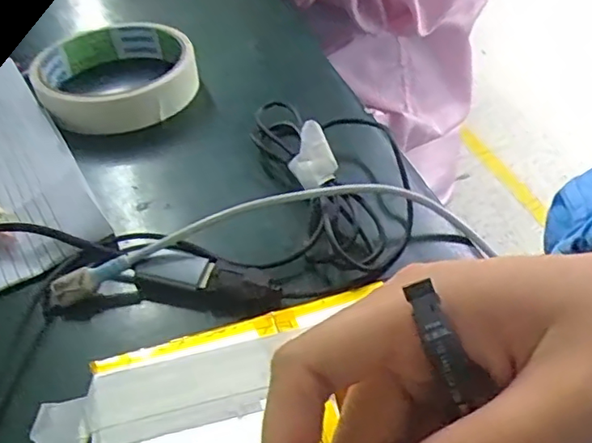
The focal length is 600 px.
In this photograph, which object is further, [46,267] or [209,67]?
[209,67]

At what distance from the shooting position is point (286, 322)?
0.22m

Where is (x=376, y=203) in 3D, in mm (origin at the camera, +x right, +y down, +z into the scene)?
(36, -8, 265)

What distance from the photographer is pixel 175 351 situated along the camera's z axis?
20.8cm

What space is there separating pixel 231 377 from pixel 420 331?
84 millimetres

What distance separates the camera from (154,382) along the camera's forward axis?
20.1 centimetres

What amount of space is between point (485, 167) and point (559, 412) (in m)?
1.40

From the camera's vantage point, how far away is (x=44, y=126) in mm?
310

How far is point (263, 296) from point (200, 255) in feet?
0.11

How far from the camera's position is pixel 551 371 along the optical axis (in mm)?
135

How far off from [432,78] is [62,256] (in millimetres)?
607

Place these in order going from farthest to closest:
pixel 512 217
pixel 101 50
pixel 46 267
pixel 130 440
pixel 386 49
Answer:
pixel 512 217 → pixel 386 49 → pixel 101 50 → pixel 46 267 → pixel 130 440

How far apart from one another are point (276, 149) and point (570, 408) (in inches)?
7.32

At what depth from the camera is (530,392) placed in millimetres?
134

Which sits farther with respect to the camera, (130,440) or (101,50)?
(101,50)

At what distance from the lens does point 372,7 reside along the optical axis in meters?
0.56

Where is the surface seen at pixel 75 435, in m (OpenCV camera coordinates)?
(-0.070, 0.068, 0.190)

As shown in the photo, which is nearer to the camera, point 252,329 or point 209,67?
point 252,329

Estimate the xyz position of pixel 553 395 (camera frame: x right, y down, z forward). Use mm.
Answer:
(57, 39, 132)

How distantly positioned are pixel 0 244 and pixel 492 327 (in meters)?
0.21

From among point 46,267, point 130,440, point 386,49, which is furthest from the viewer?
point 386,49

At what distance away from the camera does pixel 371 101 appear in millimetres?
714

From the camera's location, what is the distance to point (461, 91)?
79.1cm
